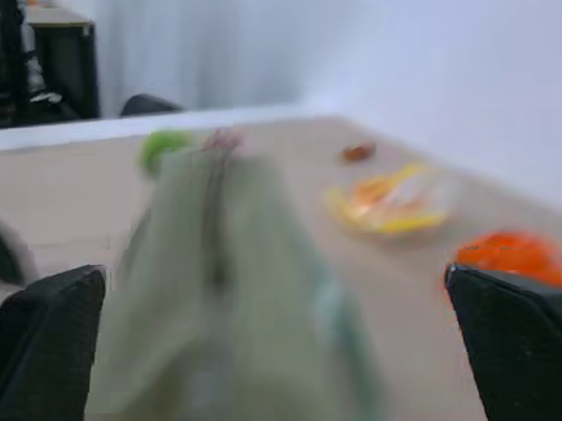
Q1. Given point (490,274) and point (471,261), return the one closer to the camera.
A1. point (490,274)

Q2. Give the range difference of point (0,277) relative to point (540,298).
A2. 166 millimetres

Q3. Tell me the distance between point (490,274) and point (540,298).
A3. 14 millimetres

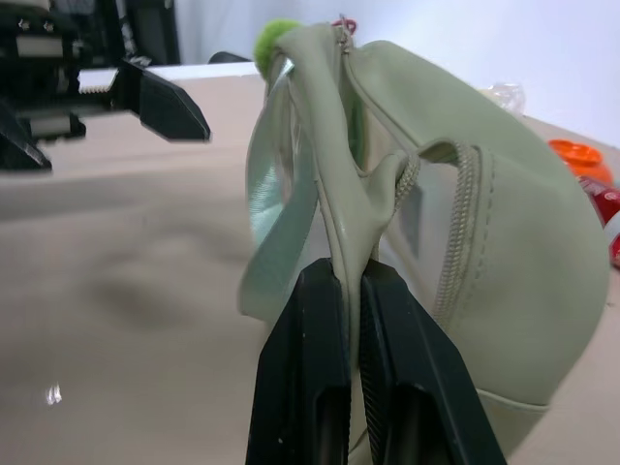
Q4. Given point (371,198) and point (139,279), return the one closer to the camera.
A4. point (371,198)

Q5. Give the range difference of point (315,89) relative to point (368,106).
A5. -21 millimetres

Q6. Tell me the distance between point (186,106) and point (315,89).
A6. 106 millimetres

